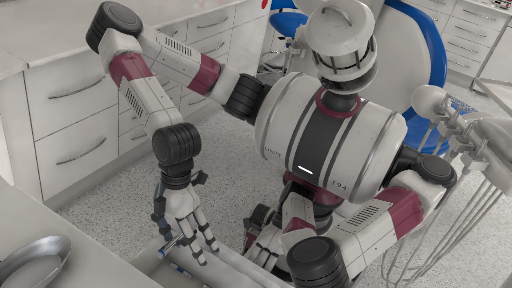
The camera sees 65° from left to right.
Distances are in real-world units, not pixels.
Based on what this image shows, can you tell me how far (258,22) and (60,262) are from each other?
2466mm

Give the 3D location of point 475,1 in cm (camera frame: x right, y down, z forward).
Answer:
(218.4, -141.8, 401.2)

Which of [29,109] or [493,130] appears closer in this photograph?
[493,130]

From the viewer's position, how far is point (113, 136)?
2086 mm

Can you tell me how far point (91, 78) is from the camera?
1.78 meters

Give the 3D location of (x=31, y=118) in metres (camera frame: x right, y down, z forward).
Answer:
(-0.887, -0.101, 1.594)

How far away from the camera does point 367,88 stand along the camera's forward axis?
156.4 cm

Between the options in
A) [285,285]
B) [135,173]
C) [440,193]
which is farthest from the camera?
[135,173]

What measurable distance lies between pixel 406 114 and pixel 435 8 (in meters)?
3.27

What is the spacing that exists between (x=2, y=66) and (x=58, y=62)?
0.765 feet

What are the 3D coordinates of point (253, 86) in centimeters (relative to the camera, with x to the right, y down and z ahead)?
(-0.6, -14.2, 99.7)

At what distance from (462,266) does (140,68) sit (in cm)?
217.0

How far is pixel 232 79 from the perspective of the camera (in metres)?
0.99

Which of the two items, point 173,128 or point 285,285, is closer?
point 173,128

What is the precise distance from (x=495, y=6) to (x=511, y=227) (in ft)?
8.08

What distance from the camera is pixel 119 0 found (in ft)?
6.93

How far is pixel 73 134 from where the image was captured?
1.83m

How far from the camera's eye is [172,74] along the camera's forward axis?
94.0 centimetres

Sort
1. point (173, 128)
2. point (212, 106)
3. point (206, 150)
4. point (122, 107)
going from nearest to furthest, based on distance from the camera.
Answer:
point (173, 128) → point (122, 107) → point (206, 150) → point (212, 106)

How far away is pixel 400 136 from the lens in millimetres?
855

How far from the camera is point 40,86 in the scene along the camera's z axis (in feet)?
5.13

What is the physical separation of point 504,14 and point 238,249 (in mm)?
3634

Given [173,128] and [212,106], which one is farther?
[212,106]
